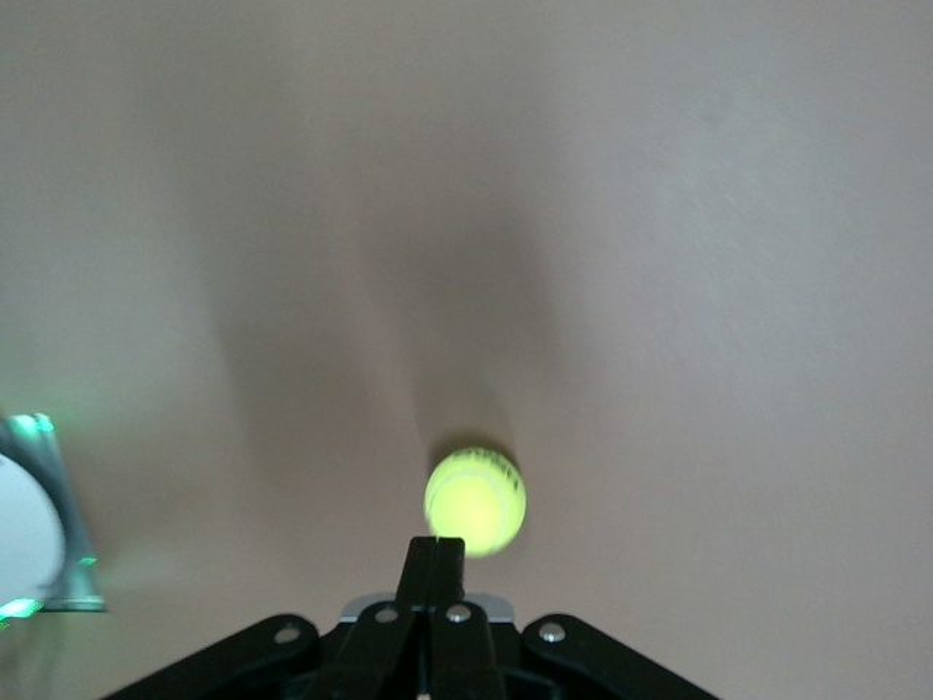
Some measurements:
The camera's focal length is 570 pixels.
the ball at (474, 495) width (real):
6.3 centimeters
